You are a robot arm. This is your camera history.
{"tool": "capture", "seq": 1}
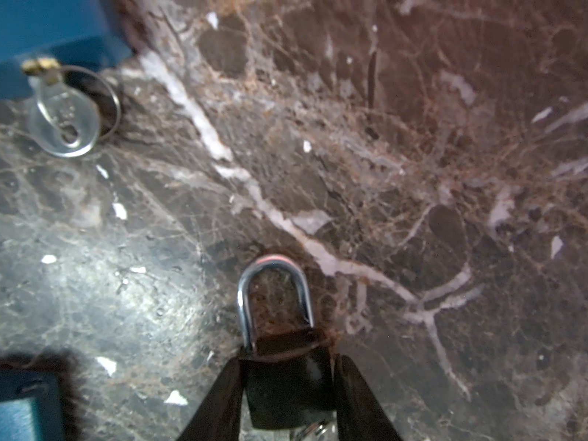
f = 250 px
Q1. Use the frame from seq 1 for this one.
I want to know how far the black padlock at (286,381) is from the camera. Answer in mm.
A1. 84 millimetres

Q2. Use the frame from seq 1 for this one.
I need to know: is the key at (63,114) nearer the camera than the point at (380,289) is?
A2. Yep

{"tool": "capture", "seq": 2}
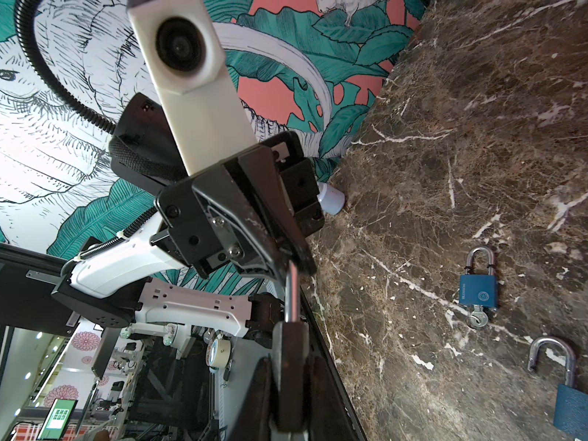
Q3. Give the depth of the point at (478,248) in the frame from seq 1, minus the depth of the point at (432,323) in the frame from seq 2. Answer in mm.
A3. -238 millimetres

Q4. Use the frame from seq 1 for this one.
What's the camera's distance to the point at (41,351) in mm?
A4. 84 millimetres

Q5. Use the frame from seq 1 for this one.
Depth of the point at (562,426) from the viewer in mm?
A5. 119 millimetres

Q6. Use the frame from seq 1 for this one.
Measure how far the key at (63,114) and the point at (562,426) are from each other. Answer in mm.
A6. 233 millimetres

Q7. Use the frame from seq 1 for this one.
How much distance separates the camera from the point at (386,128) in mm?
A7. 89 millimetres

